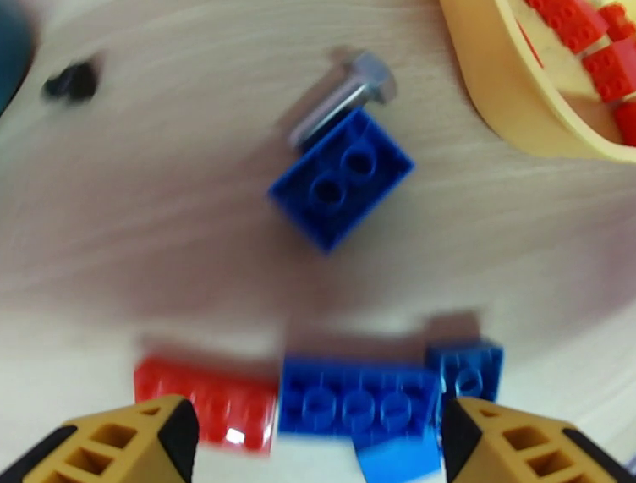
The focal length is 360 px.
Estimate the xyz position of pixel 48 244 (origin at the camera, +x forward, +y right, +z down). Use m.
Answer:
(0.143, -0.140, 0.001)

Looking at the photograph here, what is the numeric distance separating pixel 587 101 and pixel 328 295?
19.3cm

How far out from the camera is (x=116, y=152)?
144 millimetres

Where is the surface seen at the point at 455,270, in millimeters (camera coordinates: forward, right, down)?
(153, 63, 13)

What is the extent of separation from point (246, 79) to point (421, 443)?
0.606 ft

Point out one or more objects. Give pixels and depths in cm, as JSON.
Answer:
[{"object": "red brick", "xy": [208, 399], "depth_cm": 13.1}, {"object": "long blue brick", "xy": [356, 399], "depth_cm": 13.3}, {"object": "blue square brick", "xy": [342, 181], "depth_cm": 12.9}, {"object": "silver bolt", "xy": [343, 98], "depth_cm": 13.3}, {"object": "black screw", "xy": [73, 81], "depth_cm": 12.4}]

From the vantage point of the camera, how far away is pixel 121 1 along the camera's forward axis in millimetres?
140

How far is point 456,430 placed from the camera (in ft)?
0.27

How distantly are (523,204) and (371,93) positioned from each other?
9.3 cm

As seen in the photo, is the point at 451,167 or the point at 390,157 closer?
the point at 390,157

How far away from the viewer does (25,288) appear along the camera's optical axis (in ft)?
0.47

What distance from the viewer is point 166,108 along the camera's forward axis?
145 millimetres

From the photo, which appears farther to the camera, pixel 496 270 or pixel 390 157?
pixel 496 270

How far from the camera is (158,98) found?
144 millimetres

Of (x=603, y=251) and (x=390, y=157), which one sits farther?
(x=603, y=251)

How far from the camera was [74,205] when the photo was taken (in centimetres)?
14.4

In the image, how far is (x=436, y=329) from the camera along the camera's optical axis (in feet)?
0.51

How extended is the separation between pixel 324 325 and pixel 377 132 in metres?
0.08
